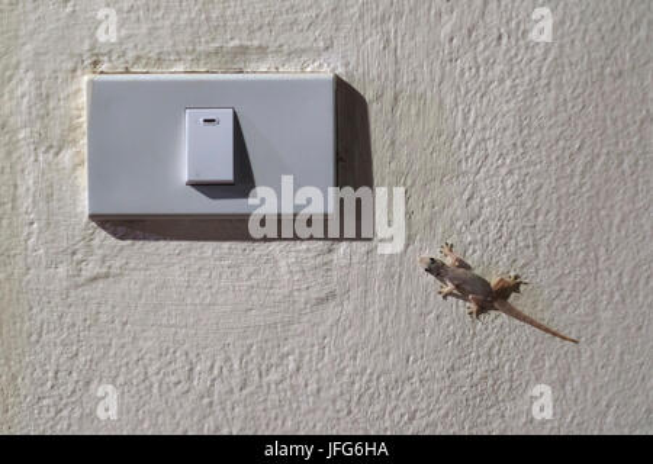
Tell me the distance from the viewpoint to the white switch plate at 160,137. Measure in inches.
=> 20.1 inches
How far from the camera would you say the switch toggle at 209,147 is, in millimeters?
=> 506 millimeters
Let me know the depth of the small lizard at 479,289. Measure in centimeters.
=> 52.5 centimeters
